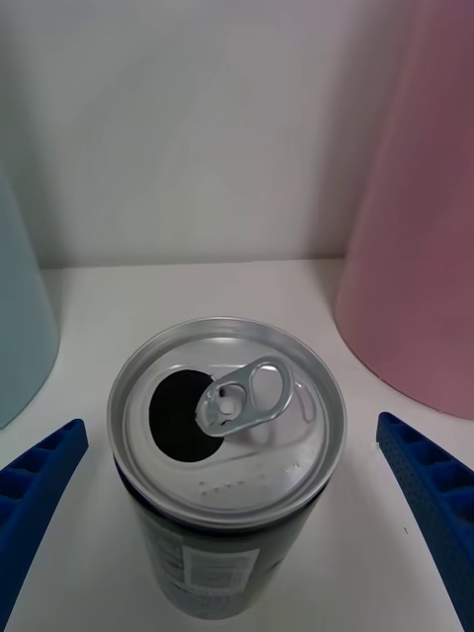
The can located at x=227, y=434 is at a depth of 82 mm.
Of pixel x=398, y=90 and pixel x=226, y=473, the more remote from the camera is pixel x=398, y=90.
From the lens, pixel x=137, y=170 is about 241 mm away.
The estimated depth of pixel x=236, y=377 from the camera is 92 mm.
